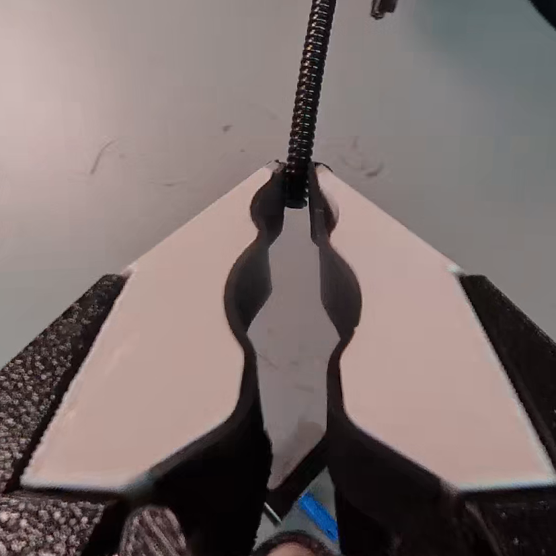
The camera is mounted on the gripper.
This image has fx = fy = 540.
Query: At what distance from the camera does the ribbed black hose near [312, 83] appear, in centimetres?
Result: 15.2 cm
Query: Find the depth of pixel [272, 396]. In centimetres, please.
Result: 19.5 cm
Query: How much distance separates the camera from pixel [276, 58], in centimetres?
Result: 24.2 cm
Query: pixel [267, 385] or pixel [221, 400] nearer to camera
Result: Pixel [221, 400]
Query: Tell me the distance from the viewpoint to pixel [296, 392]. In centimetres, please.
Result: 19.5 cm
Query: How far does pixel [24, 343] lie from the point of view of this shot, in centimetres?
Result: 20.1 cm
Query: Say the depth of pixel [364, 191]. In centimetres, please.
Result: 22.0 cm
